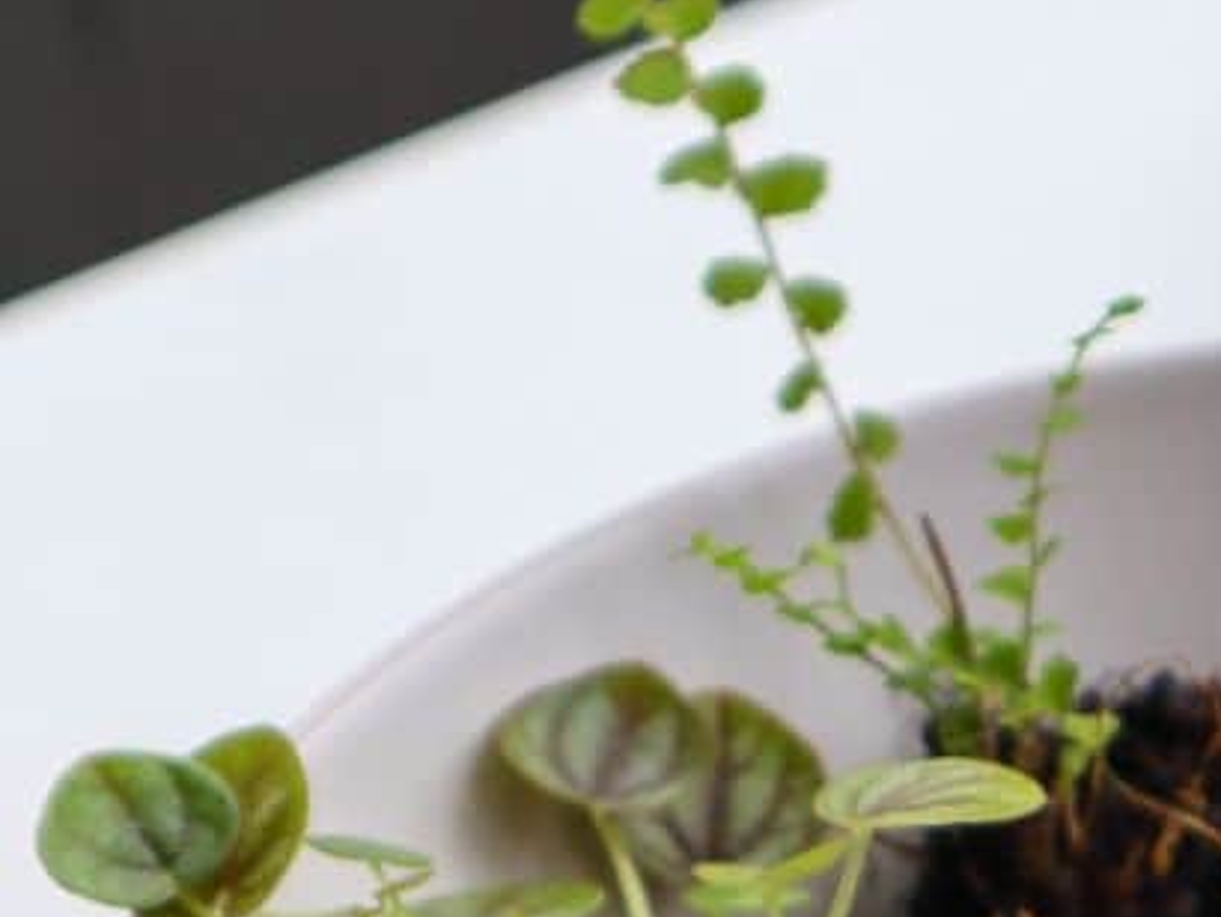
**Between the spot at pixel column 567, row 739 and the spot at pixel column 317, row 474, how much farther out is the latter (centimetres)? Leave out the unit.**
13.3

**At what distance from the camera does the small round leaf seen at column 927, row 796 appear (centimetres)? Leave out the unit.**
45.8

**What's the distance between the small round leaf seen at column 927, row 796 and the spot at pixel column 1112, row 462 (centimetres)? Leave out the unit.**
10.2

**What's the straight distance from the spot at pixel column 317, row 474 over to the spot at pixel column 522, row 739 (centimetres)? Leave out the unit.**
14.7

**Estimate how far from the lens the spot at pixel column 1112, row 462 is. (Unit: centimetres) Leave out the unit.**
54.8

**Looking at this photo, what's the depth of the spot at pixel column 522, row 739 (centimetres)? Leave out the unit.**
50.3

